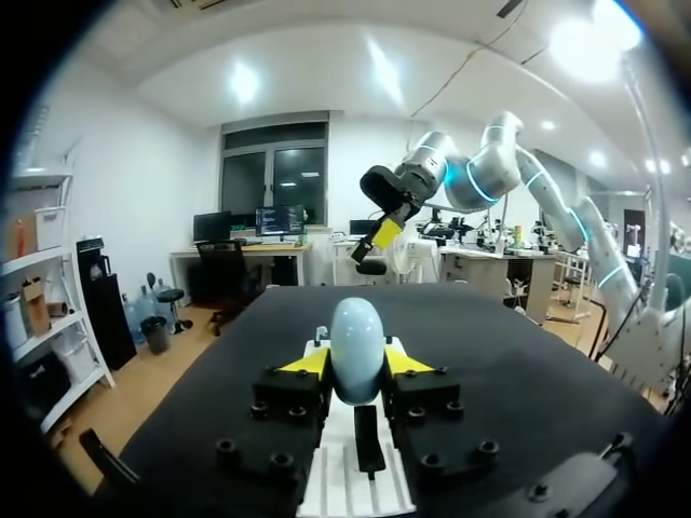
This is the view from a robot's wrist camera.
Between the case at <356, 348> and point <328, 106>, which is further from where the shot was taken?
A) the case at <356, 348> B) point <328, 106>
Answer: B
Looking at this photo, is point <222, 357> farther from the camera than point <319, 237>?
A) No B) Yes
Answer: A
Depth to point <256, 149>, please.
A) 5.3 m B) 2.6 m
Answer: B
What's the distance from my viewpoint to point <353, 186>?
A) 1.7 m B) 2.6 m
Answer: B
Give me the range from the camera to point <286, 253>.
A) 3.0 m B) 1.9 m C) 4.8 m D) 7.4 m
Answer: B
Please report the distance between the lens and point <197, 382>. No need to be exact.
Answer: 0.2 m
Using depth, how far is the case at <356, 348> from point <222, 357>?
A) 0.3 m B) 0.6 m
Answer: A
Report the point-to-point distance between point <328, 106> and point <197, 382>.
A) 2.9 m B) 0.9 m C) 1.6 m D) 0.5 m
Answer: A
